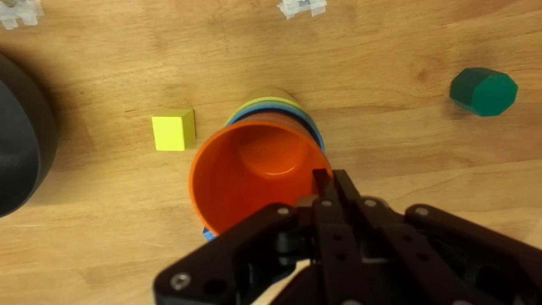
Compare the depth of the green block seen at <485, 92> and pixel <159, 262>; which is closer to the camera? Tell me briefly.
It's the green block seen at <485, 92>.

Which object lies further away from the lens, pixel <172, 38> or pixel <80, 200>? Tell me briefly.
It would be pixel <80, 200>.

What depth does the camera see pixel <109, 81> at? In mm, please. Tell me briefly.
Maybe 300 mm.

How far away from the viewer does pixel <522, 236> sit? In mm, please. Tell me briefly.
Approximately 383 mm.

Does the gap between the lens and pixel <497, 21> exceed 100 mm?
yep

